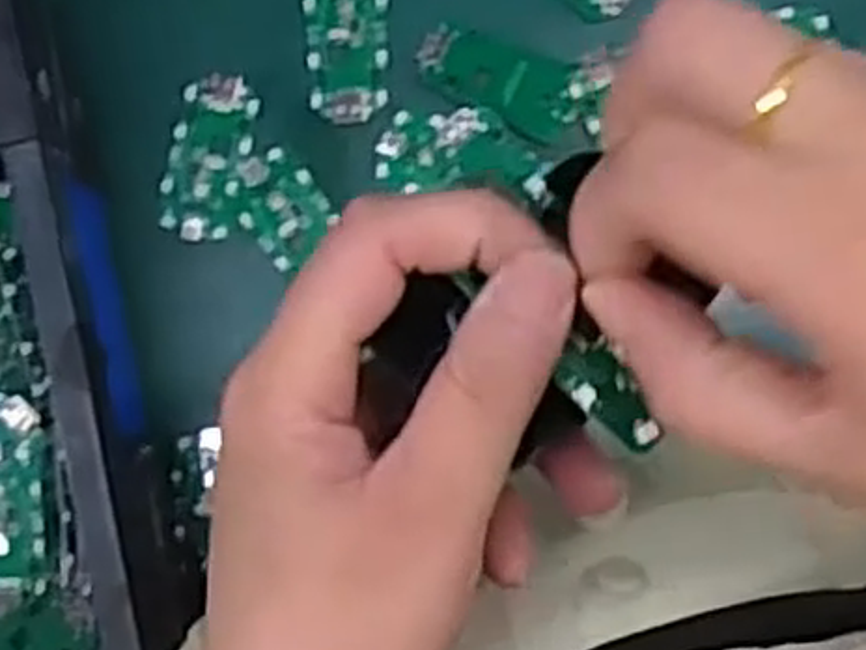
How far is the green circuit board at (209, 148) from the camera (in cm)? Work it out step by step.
Endpoints: (228, 74), (189, 242)
Actual size ≈ 6.8 cm
Size in pixels = √((228 - 189)² + (242 - 74)²) = 172 px
Focal length ≈ 1320 px
Depth = focal length · actual size / size in pixels = 1320 · 6.8 / 172 = 52.2 cm
